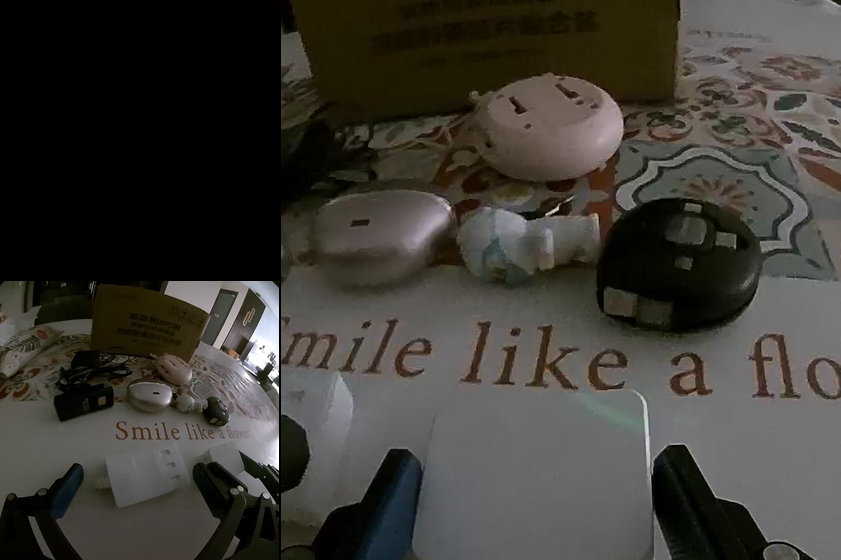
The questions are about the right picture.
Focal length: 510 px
Question: Tell me the width of the round black gadget at (682,273) in the real world.
Answer: It's about 5.2cm across.

Question: Where along the depth axis is the small white figurine at (527,245), counting from the camera?
Answer: Roughly 17.3cm from the viewpoint.

Question: Give an estimate of the distance between the white square box at (541,486) and the round black gadget at (682,273).
Answer: Roughly 7.9cm.

